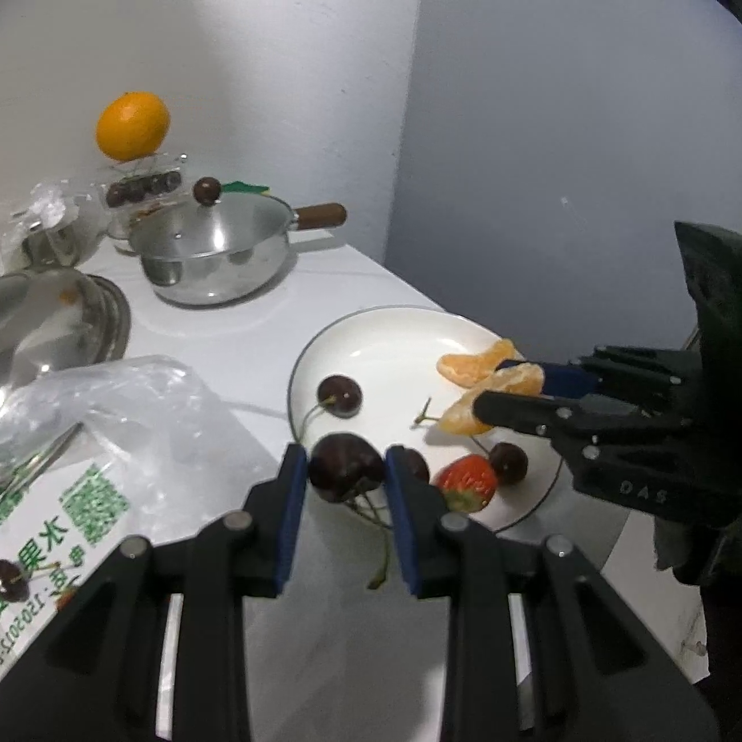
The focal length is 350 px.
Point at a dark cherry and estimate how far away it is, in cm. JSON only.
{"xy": [343, 467], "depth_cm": 11.1}
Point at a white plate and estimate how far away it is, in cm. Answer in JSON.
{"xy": [388, 349], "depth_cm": 27.1}
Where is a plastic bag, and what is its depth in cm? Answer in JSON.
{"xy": [153, 459], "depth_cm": 17.3}
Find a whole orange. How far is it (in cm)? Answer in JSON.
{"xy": [131, 129], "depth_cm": 26.7}
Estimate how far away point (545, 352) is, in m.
0.42
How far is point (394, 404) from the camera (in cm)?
24.0
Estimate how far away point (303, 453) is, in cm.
11.4
